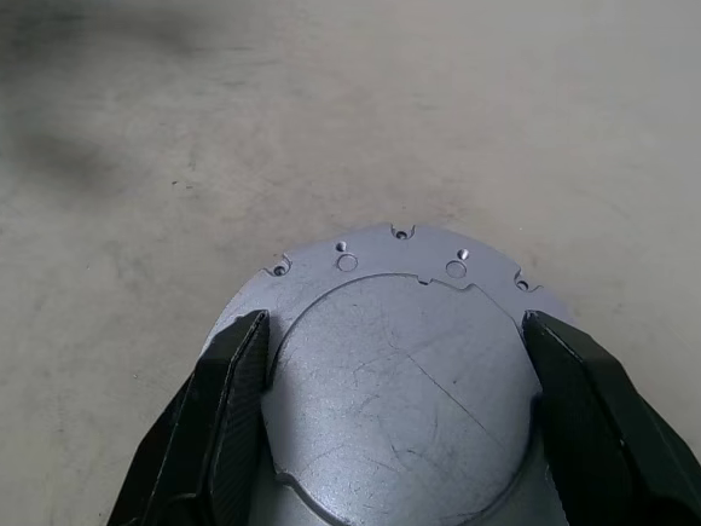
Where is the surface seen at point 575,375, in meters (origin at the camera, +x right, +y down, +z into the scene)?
(0.038, 0.019, 0.081)

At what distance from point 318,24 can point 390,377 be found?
0.15 m

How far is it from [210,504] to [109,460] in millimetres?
53

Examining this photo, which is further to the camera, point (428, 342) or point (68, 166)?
point (68, 166)

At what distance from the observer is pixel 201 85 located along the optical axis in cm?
16.9

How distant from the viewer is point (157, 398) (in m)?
0.11

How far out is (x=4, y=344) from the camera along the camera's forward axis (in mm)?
116

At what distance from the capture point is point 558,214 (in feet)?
0.48

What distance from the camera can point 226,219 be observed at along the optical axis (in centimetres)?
13.9

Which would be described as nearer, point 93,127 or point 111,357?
point 111,357

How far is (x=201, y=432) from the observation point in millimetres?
68

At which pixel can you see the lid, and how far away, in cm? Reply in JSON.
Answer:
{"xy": [405, 403], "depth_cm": 9.3}

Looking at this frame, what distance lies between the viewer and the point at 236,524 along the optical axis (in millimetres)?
75

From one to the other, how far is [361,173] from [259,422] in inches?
3.37

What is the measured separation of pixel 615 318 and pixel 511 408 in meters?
0.06

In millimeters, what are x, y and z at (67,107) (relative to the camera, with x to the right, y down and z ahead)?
(-97, -53, 160)

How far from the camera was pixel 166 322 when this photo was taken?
0.12 metres
